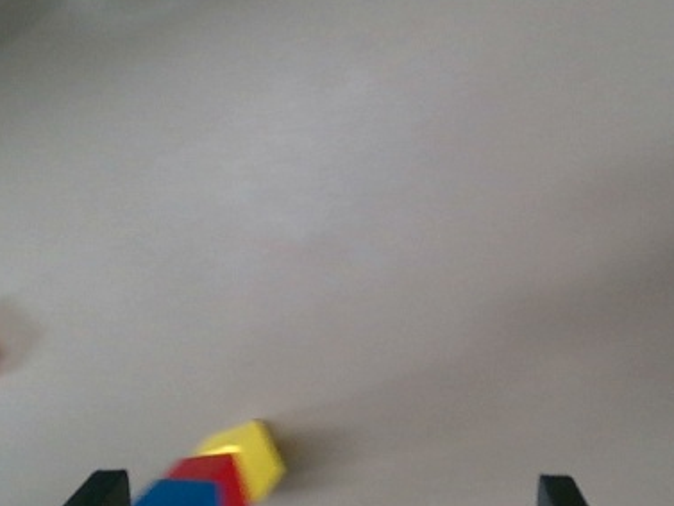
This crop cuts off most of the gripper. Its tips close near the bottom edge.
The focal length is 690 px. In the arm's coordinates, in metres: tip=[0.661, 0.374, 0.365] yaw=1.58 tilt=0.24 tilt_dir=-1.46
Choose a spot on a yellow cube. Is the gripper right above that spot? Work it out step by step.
Yellow cube: at (249, 442)
Where the gripper would land: (482, 252)
Gap right in the picture: about -0.182 m
Gap up in the picture: about -0.155 m
Picture right, in the arm's axes = (cos(yaw), sin(yaw)) = (cos(1.58), sin(1.58)) = (-0.009, 1.000)
Picture up, in the arm's axes = (-sin(yaw), cos(yaw)) = (-1.000, -0.009)
Move = gap right * picture right + gap up * picture up = -0.182 * (-0.009, 1.000) + (-0.155) * (-1.000, -0.009) = (0.157, -0.181) m
New position = tip + move = (0.661, 0.374) + (0.157, -0.181) = (0.818, 0.193) m
Distance to move = sqrt(0.157^2 + (-0.181)^2) = 0.240 m
Lined up (within 0.02 m)? 0.240 >= 0.02, so no
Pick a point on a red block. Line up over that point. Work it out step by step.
Red block: at (206, 469)
Where the gripper would land: (482, 252)
Gap right in the picture: about -0.191 m
Gap up in the picture: about -0.152 m
Picture right, in the arm's axes = (cos(yaw), sin(yaw)) = (cos(1.58), sin(1.58)) = (-0.009, 1.000)
Picture up, in the arm's axes = (-sin(yaw), cos(yaw)) = (-1.000, -0.009)
Move = gap right * picture right + gap up * picture up = -0.191 * (-0.009, 1.000) + (-0.152) * (-1.000, -0.009) = (0.154, -0.190) m
New position = tip + move = (0.661, 0.374) + (0.154, -0.190) = (0.815, 0.184) m
Distance to move = sqrt(0.154^2 + (-0.190)^2) = 0.245 m
Lined up before the move (within 0.02 m)? 0.245 >= 0.02, so no
